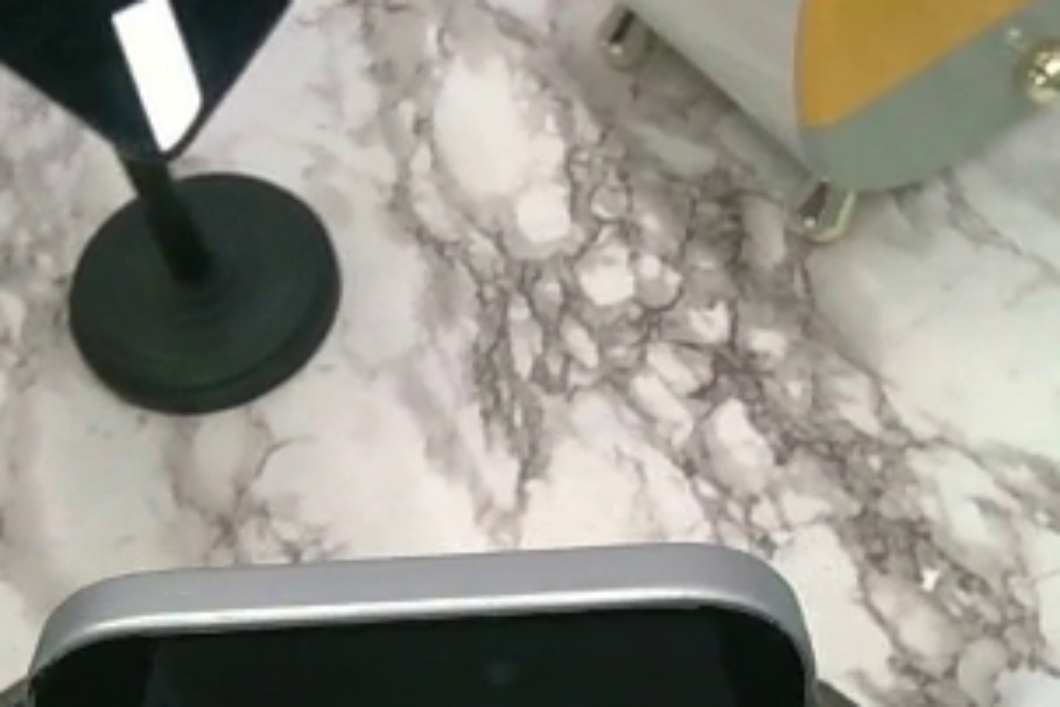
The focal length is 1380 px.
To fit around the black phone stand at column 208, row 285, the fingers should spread four inches.
